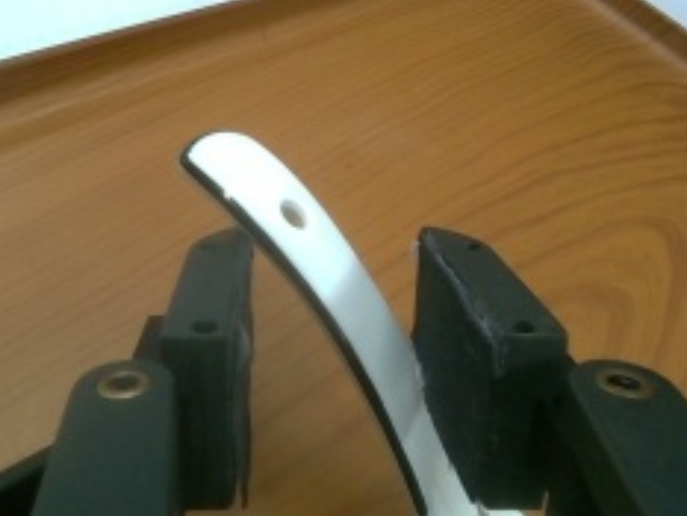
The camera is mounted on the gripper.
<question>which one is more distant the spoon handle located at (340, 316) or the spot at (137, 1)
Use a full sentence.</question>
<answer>Checking the spoon handle located at (340, 316) against the spot at (137, 1), the farther from the camera turns out to be the spot at (137, 1).</answer>
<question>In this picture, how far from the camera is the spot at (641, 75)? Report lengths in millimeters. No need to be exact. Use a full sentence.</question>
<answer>The distance from the camera to the spot at (641, 75) is 295 mm.</answer>
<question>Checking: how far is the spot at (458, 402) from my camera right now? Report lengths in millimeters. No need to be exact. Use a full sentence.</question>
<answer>The depth of the spot at (458, 402) is 83 mm.</answer>
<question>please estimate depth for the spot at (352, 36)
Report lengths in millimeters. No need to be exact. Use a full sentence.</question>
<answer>The distance from the camera to the spot at (352, 36) is 232 mm.</answer>
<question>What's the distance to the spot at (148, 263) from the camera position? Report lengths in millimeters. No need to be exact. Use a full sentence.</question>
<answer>The depth of the spot at (148, 263) is 145 mm.</answer>
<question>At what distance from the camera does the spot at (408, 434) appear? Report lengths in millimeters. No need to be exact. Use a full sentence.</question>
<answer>The distance between the lens and the spot at (408, 434) is 91 mm.</answer>
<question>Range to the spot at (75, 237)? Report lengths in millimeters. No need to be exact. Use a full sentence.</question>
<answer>Relative to the camera, the spot at (75, 237) sits at a depth of 142 mm.</answer>
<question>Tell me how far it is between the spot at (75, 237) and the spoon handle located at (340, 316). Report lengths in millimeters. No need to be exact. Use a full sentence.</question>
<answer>From the spot at (75, 237) to the spoon handle located at (340, 316) it is 85 mm.</answer>
